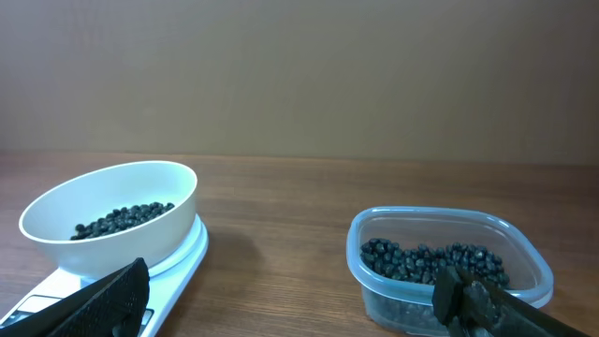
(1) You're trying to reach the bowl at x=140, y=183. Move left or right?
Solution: left
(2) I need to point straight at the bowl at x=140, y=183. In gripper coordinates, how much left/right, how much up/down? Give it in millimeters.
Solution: left by 207 mm, down by 112 mm
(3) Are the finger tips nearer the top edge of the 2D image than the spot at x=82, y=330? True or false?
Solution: true
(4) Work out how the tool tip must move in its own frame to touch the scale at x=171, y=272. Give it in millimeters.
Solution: left by 136 mm, down by 168 mm, forward by 177 mm
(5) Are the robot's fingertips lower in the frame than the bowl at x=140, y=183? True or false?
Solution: true
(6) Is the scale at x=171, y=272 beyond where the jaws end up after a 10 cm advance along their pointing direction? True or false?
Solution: true
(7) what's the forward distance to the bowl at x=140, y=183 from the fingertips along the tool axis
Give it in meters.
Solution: 0.280 m
